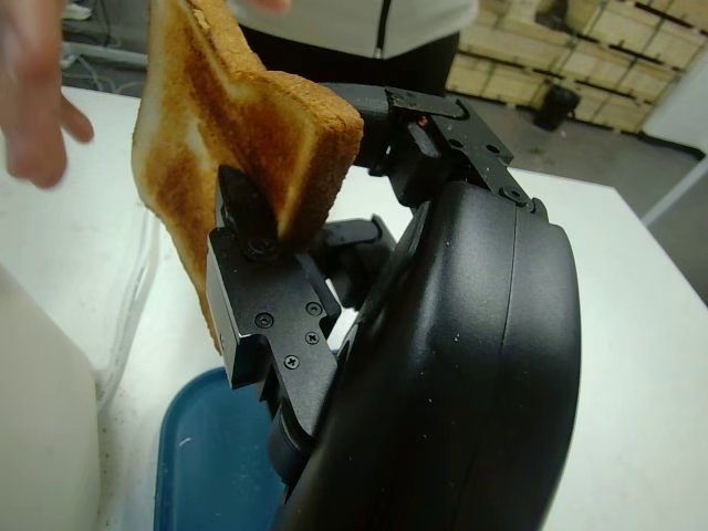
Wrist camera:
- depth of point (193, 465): 0.186 metres.
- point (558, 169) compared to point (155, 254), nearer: Point (155, 254).
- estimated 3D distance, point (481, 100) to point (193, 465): 3.333 metres.
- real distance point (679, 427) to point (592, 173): 2.702 metres.
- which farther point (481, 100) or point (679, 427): Point (481, 100).
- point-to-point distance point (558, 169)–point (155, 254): 2.685 metres.
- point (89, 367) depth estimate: 0.195 metres.
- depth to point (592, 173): 2.373 metres.
